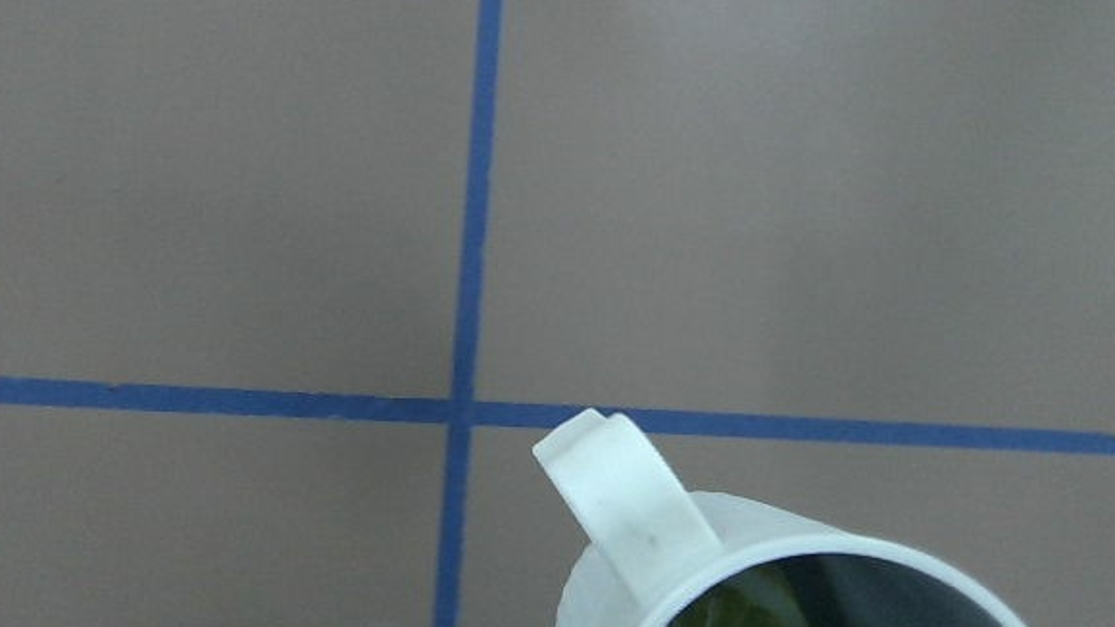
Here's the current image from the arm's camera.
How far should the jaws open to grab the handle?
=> approx. 0.021 m
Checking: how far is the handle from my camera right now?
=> approx. 0.185 m
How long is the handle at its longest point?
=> approx. 0.038 m
